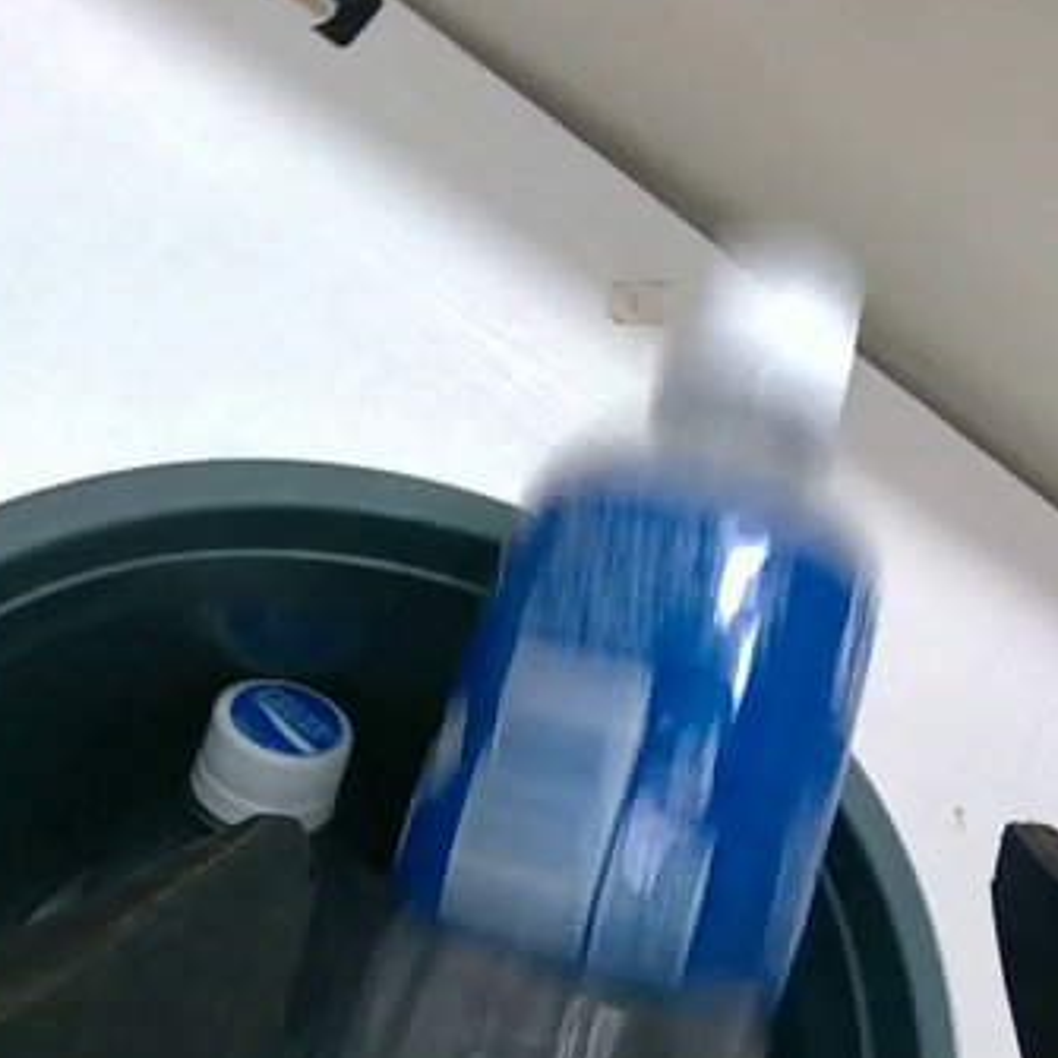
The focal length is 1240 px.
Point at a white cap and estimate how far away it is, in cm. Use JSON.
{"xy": [276, 746], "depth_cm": 26.3}
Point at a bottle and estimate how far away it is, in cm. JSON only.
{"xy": [633, 967], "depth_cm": 16.7}
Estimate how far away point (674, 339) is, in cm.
54.1
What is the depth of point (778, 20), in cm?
45.6
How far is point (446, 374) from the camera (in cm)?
49.5
